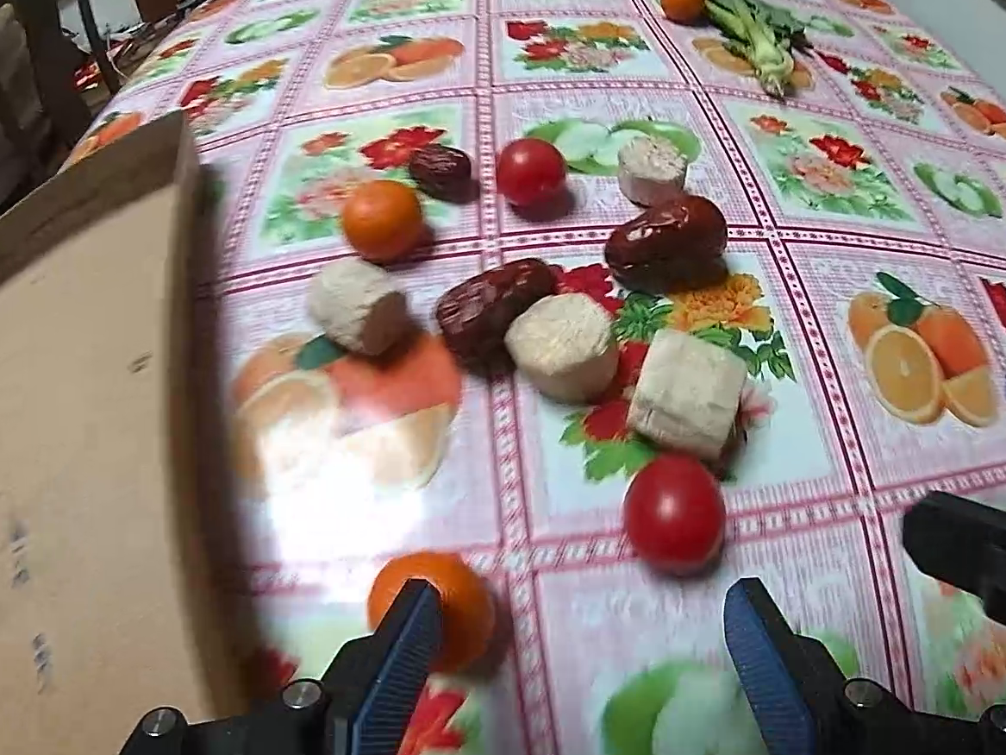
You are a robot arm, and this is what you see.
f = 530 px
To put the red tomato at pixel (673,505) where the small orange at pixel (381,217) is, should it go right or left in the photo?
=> Left
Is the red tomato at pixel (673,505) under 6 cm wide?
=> Yep
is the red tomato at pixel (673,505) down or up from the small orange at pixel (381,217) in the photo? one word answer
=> Down
